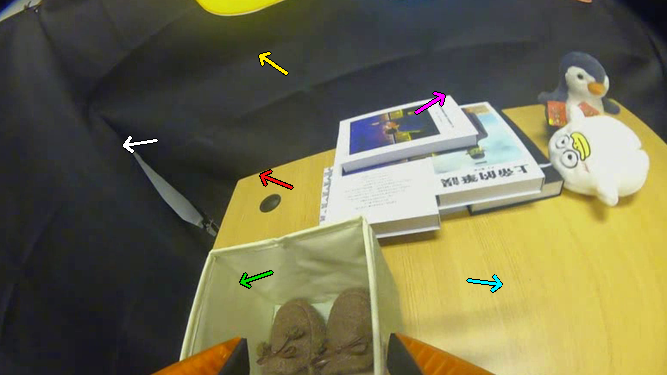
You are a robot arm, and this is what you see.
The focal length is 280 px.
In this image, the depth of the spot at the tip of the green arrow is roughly 13 inches.
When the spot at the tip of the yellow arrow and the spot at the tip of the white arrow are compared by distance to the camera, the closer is the spot at the tip of the yellow arrow.
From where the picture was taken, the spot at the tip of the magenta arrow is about 26 inches away.
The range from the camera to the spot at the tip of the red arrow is 30 inches.
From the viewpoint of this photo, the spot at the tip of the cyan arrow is 12 inches away.
